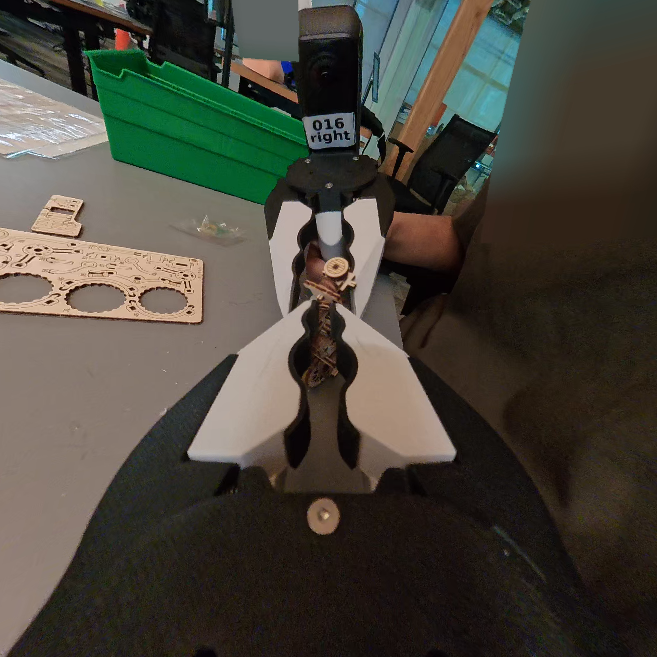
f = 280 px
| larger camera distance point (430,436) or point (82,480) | Point (82,480) |
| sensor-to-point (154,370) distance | 7.0 inches |
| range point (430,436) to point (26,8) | 112.0 inches |
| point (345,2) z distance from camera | 180.3 inches |
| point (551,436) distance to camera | 7.1 inches |
